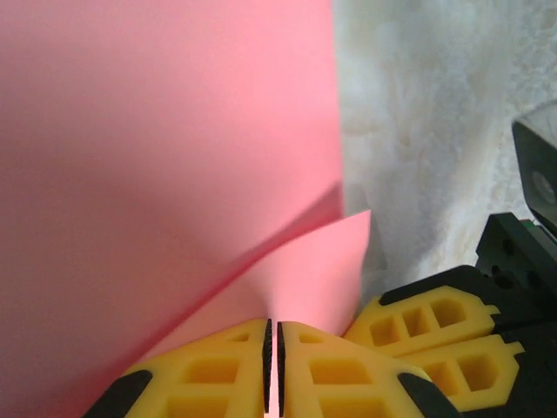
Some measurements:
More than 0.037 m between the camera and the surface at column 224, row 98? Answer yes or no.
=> Yes
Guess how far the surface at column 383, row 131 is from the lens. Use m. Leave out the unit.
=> 0.125
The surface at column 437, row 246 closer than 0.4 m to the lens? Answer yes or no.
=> Yes
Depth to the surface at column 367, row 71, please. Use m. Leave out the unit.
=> 0.110
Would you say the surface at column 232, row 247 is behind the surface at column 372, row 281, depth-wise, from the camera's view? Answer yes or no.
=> No
